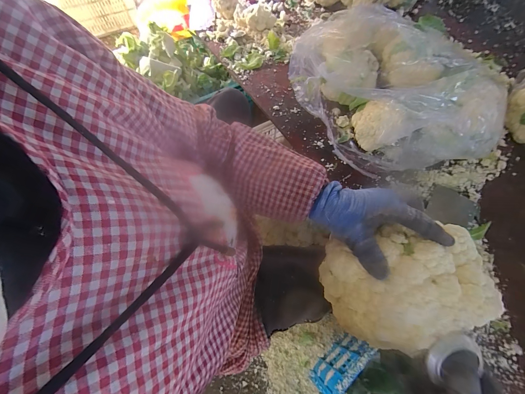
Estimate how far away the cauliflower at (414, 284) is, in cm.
28.7
